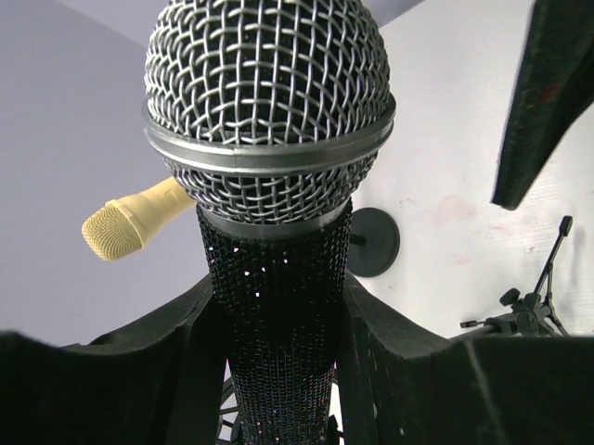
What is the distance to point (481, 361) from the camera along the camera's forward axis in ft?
0.107

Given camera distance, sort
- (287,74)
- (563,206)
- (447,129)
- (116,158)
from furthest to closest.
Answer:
(116,158), (447,129), (563,206), (287,74)

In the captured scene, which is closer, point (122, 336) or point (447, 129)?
point (122, 336)

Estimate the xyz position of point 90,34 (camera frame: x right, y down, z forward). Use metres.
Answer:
(-0.386, -0.355, 0.664)

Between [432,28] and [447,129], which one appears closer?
[447,129]

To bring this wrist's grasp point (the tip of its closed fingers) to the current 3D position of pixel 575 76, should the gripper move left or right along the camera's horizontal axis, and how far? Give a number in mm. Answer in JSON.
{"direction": "right", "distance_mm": 65}

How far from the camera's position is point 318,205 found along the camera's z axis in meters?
0.078

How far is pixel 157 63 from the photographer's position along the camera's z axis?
0.221 feet

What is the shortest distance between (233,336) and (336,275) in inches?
1.40

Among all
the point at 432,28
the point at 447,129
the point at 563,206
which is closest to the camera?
the point at 563,206

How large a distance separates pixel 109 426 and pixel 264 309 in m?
0.050

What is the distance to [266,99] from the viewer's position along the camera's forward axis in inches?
2.48

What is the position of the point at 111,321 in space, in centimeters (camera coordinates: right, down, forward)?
(-31.1, 15.6, 59.7)

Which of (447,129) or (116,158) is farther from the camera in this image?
(116,158)

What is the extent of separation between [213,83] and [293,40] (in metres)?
0.016

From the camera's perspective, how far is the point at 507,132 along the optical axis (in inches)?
3.66

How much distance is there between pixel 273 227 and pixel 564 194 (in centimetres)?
47.6

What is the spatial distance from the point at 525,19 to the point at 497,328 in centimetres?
44.5

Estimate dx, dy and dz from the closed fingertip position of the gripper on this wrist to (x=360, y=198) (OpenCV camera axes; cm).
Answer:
(11.2, -6.7, 48.1)

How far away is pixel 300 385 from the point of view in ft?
0.382

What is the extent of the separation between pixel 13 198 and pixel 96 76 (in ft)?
0.885

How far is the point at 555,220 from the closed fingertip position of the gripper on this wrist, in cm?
42.2

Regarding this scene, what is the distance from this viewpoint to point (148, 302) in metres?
0.650

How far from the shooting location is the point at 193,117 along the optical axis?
65mm

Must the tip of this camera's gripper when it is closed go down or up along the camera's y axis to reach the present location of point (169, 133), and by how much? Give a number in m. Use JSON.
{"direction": "up", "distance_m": 0.036}

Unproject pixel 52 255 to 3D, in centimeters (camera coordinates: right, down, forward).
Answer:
(-38.0, 4.4, 55.3)

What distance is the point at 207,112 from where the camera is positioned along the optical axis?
64mm
